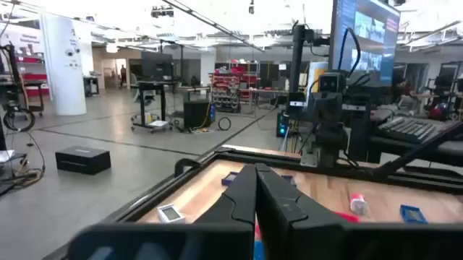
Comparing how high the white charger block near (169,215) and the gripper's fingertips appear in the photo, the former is lower.
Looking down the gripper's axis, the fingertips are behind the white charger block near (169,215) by 0.276 m.
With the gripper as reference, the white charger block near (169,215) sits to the left.
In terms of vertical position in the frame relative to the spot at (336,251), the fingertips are further up.
